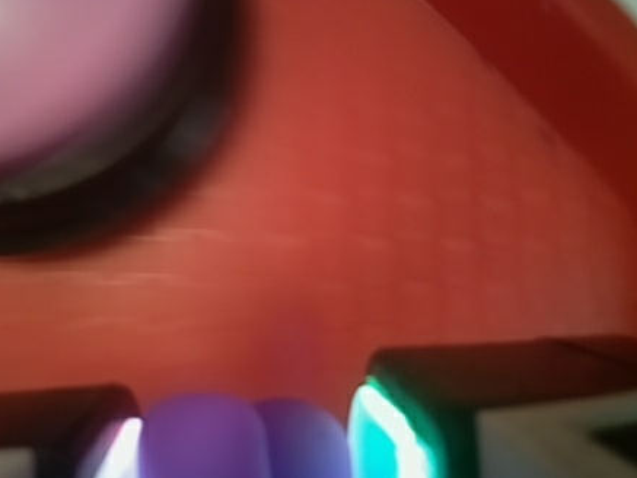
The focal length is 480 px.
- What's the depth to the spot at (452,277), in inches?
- 3.5 in
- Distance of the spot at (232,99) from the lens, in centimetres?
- 8.5 cm
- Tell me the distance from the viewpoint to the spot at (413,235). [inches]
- 3.5 in
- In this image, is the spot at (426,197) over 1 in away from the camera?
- yes
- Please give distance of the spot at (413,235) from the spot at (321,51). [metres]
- 0.037 m
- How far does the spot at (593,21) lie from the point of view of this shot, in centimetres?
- 7.9 cm
